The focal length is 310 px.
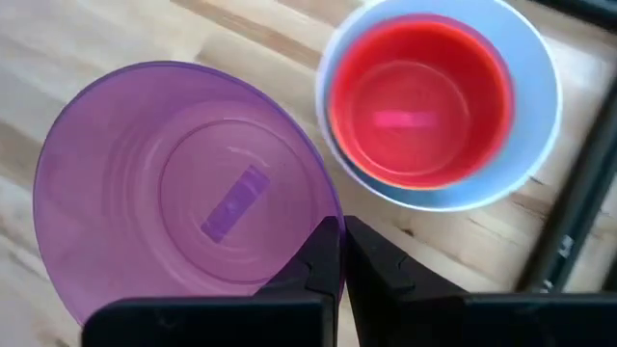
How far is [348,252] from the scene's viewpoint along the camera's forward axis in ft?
0.292

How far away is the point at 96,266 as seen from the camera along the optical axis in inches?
5.11

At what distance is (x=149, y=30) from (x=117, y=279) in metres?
0.268

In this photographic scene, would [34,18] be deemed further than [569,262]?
Yes

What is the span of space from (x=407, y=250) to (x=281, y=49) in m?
0.213

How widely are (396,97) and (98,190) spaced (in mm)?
208

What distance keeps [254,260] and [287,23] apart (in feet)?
0.792

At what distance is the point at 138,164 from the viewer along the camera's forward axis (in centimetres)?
13.4

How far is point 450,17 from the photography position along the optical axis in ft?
0.728

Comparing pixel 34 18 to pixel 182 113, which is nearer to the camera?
pixel 182 113

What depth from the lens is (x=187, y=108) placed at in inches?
5.02

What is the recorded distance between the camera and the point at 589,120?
0.849ft

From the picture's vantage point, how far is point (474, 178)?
8.41 inches

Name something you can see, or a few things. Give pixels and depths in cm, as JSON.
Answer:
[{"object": "pale blue bowl", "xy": [535, 106], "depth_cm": 21.1}, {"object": "purple bowl", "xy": [183, 193], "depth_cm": 13.7}]

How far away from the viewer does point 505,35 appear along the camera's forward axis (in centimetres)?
21.9

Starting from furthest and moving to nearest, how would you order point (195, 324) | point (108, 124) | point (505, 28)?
1. point (505, 28)
2. point (108, 124)
3. point (195, 324)

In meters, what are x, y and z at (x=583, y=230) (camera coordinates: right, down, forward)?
(0.203, 0.040, 0.235)

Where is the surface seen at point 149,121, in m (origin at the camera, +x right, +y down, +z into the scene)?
(-0.067, -0.023, 0.128)
